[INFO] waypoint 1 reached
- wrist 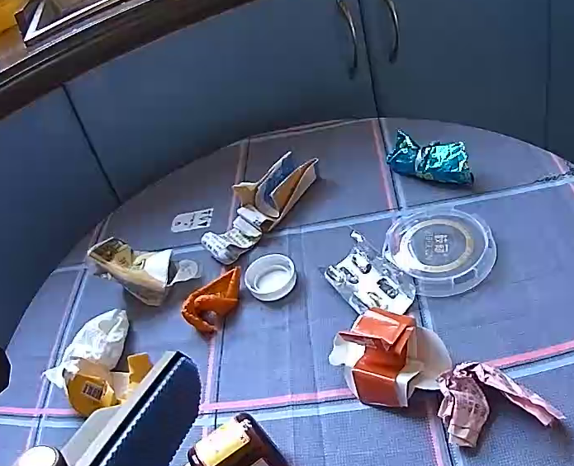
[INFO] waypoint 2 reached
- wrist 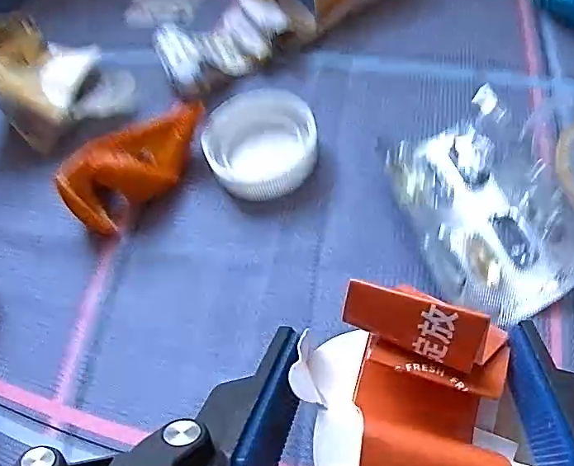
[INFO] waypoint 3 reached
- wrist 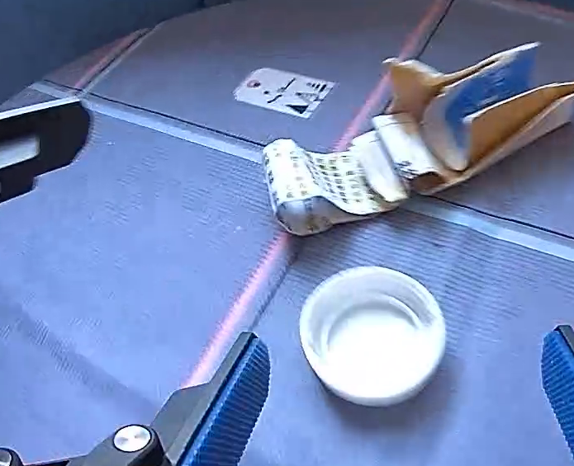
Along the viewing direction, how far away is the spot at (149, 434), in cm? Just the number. 8.2
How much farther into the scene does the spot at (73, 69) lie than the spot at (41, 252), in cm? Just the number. 8.2
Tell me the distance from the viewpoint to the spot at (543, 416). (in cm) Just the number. 12.7
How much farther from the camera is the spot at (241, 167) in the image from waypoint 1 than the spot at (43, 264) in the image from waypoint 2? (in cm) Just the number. 37.0
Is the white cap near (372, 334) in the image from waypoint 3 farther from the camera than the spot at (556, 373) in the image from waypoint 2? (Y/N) Y.
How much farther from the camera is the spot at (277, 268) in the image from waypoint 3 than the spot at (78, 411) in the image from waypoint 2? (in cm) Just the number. 2.8
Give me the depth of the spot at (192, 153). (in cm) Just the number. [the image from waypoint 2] 19.2
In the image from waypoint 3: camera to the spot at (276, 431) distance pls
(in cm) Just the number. 14.0
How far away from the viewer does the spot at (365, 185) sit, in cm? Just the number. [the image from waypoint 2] 17.3
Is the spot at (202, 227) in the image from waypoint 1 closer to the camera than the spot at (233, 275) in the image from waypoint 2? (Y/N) N.
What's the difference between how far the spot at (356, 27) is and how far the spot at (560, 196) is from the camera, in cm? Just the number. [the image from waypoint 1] 22.6
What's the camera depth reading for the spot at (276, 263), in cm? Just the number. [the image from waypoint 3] 17.4
